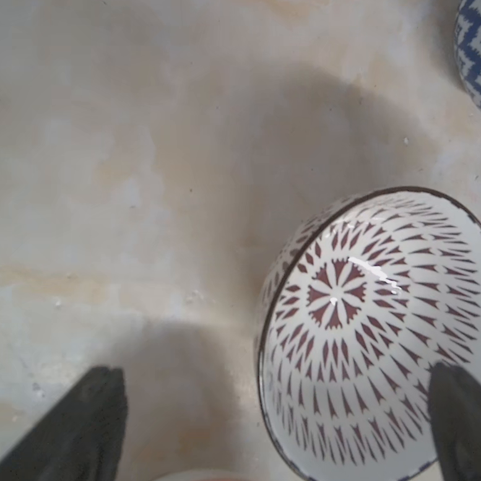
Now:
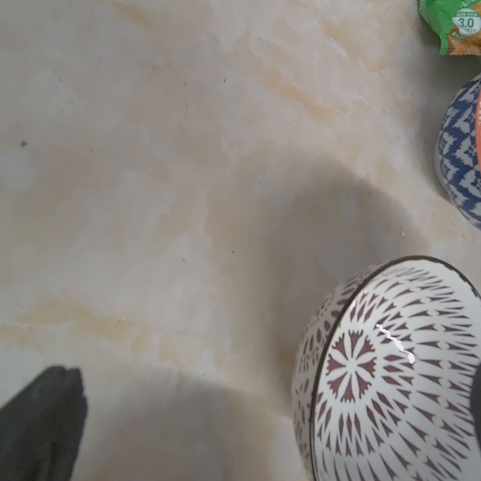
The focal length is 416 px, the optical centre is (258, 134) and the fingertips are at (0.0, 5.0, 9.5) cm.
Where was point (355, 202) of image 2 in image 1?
[341, 113]
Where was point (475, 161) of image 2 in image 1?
out of view
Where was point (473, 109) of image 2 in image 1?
out of view
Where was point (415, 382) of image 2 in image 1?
[410, 305]
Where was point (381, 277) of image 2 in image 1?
[356, 209]
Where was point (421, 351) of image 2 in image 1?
[417, 275]
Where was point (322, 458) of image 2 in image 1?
[299, 388]
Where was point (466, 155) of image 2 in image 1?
out of view
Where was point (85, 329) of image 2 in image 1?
[33, 289]
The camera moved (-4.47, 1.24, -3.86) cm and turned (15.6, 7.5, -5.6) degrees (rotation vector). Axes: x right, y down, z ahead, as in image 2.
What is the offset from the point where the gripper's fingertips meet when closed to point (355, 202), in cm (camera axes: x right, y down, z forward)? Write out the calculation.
Match in image 1: (341, 113)
Lens distortion: small
With the camera's turn undone = (341, 113) rotated by (-15.6, -7.5, 5.6) degrees = (283, 233)
Disparity in x = 283 - 355 = -72 px
Pixels from centre = 283 - 258 = 25 px
Depth = (focal length * move right - pixels from centre * move ahead) / disparity = (416 * (-4.47) - 25 * (-3.86)) / (-72) = (-1859.52 - (-96.5)) / (-72) = -1763.02 / (-72) = 24.5 cm
Right of the camera ≈ 5.6 cm
Down from the camera ≈ 3.7 cm
Offset = (right, down, depth) - fingertips = (5.6, 3.7, 24.5) - (0.0, 5.0, 9.5) = (5.6, -1.3, 15.0) cm
Between the fingers? no
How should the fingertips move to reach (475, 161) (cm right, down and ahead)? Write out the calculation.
Match in image 1: out of view, so can't triangulate
Estimated depth ≈ 23.6 cm
Right of the camera = (x - centre x) * depth / focal length = (475 - 258) * 23.6 / 416 = 12.3 cm
Down from the camera = (y - centre y) * depth / focal length = (161 - 134) * 23.6 / 416 = 1.5 cm
Offset = (right, down, depth) - fingertips = (12.3, 1.5, 23.6) - (0.0, 5.0, 9.5) = (12.3, -3.5, 14.1) cm
Between the fingers? no
